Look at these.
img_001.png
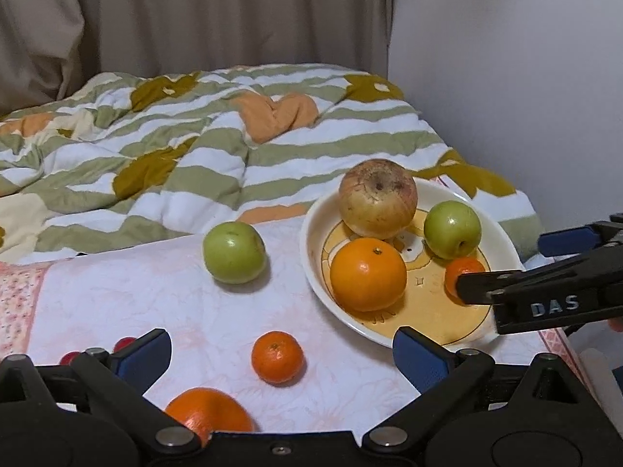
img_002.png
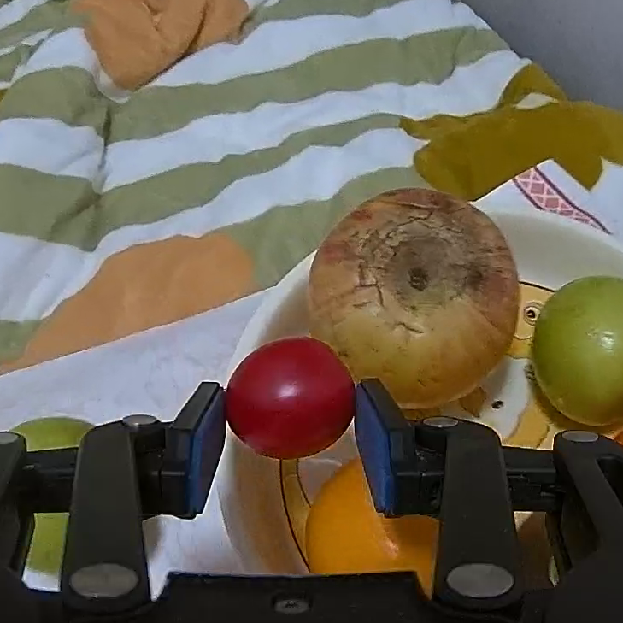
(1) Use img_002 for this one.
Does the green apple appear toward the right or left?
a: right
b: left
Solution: a
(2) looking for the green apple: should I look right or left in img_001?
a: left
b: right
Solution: b
